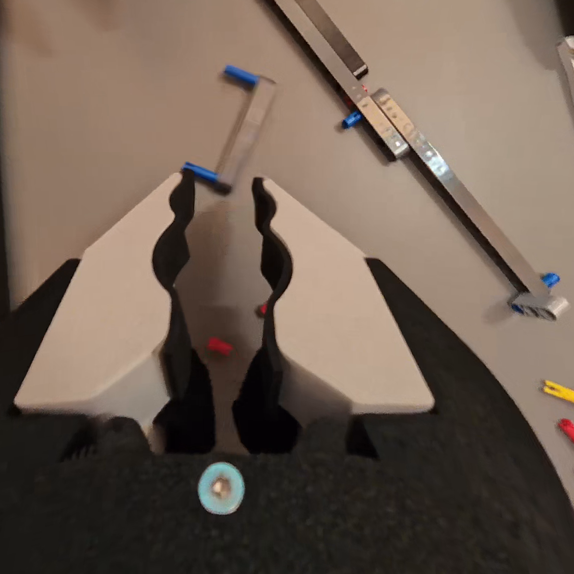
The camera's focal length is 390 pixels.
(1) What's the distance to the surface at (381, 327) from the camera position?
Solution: ~8.3 centimeters
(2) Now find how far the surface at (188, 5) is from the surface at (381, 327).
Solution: ~16.8 centimeters
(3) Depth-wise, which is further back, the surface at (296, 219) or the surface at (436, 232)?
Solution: the surface at (436, 232)
